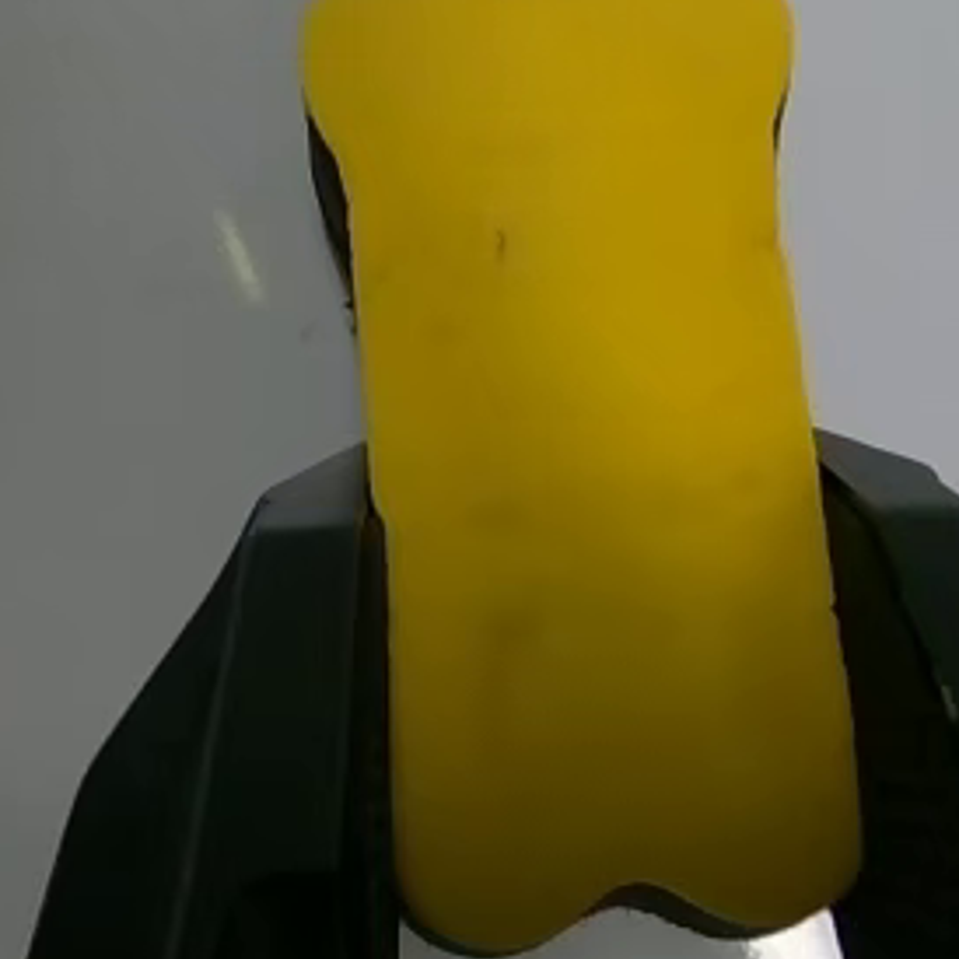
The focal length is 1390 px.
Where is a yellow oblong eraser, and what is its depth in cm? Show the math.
Location: (617, 680)
Endpoints: (374, 461), (810, 423)
Size in pixels = sqrt((810 - 374)**2 + (461 - 423)**2) = 438 px
Physical size ~ 2.6 cm
Depth = focal length * physical size / size in pixels = 1390 * 2.6 / 438 = 8.3 cm
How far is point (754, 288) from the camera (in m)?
0.085
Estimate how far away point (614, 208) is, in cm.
8.6
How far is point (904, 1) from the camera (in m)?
0.124
